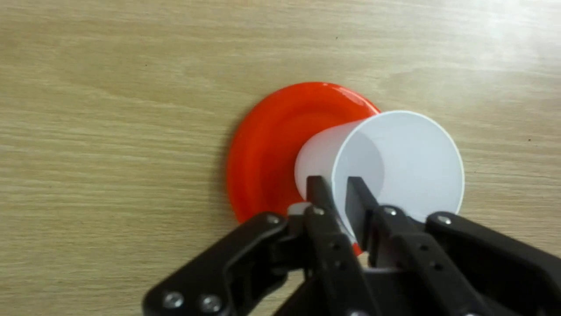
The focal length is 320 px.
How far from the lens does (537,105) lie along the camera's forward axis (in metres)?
0.289

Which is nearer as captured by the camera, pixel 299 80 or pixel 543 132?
pixel 299 80

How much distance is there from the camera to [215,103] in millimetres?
232

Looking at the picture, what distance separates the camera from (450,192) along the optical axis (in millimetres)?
191

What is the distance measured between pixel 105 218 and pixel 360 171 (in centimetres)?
18.2

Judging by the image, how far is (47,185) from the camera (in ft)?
0.694

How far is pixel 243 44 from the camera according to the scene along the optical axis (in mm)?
234

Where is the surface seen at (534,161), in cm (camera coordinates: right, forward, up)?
(22.9, 29.1, -0.2)

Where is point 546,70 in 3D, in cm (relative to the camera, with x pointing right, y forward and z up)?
(23.8, 28.9, 8.0)

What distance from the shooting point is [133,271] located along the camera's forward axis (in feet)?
0.737

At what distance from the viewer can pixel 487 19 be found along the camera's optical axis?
274mm

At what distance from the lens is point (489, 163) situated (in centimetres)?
28.2

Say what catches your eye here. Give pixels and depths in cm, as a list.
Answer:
- cup [409,162]: 21.1 cm

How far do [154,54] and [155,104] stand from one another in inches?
1.36

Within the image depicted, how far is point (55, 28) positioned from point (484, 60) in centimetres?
32.7

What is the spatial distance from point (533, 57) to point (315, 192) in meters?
0.270

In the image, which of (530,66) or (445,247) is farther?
(530,66)

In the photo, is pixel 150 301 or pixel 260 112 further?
pixel 260 112
